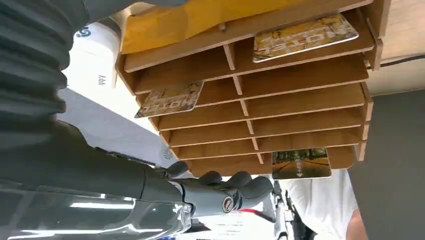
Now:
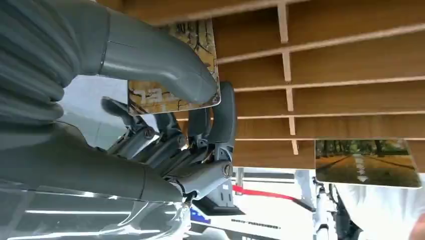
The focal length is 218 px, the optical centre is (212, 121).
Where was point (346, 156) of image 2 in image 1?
[290, 161]
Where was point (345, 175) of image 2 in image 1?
[290, 174]
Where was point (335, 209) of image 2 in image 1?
[293, 218]
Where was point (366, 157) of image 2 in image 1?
[303, 161]
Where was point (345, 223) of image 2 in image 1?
[301, 229]
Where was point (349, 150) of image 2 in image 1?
[293, 157]
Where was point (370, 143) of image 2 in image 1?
[306, 151]
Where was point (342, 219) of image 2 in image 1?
[299, 226]
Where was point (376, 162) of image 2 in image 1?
[308, 163]
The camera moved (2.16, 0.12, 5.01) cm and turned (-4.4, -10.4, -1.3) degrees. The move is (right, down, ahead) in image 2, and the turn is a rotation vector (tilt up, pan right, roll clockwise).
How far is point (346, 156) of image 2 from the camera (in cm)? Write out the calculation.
Match in image 1: (290, 161)
Lens distortion: small
Corrected for the turn = (290, 161) rotated by (4.4, 10.4, 1.3) degrees = (336, 149)
Parallax in x = 336 − 346 = -10 px
Pixels from centre = 336 − 212 = 124 px
Depth = (focal length × move right − pixels from centre × move ahead) / parallax = (218 × 2.16 − 124 × 5.01) / (-10) = (470.88 − 621.24) / (-10) = -150.36 / (-10) = 15.0 cm
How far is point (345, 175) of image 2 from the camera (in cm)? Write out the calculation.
Match in image 1: (290, 174)
Lens distortion: small
Corrected for the turn = (290, 174) rotated by (4.4, 10.4, 1.3) degrees = (335, 163)
Parallax in y = 163 − 175 = -12 px
Pixels from centre = 163 − 121 = 42 px
Depth = (focal length × move down − pixels from centre × move ahead) / parallax = (218 × 0.12 − 42 × 5.01) / (-12) = (26.16 − 210.42) / (-12) = -184.26 / (-12) = 15.4 cm
